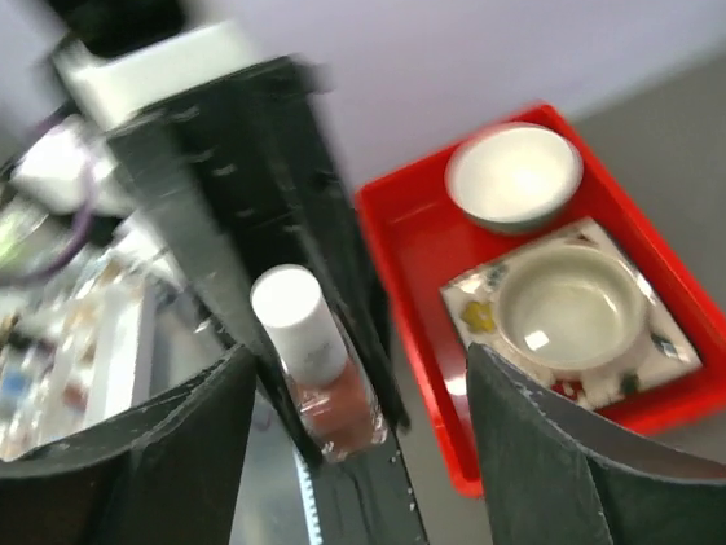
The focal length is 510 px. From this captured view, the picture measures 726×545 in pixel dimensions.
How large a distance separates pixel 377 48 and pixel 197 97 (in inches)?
22.49

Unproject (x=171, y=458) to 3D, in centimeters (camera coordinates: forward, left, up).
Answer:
(8.3, 3.1, -3.1)

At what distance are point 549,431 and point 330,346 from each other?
5.6 centimetres

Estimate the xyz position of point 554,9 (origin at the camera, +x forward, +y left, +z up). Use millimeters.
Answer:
(696, -264, 362)

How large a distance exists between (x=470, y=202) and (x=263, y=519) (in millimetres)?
462

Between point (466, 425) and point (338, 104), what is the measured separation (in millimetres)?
470

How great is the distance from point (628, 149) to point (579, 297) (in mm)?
264

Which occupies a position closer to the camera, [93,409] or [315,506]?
[315,506]

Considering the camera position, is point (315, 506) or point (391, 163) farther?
point (391, 163)

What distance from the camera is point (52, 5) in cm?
15.3

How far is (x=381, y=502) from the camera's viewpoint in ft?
1.82

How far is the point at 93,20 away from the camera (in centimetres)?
15.9

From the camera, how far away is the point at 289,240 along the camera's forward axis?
0.20m

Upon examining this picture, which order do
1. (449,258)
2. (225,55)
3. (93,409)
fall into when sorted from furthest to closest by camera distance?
(93,409) > (449,258) > (225,55)

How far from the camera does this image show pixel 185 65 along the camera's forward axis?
0.589 ft

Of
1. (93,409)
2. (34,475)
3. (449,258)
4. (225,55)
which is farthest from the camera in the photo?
(93,409)

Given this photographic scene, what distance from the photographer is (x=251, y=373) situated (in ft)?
0.46

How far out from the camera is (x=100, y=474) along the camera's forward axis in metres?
0.06

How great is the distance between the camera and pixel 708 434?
0.48 metres

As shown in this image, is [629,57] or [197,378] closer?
[197,378]

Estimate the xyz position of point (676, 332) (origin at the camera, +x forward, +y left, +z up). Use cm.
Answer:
(50.2, -31.9, -6.1)

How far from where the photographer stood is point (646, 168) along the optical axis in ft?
2.17

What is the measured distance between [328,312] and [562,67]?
31.09 inches
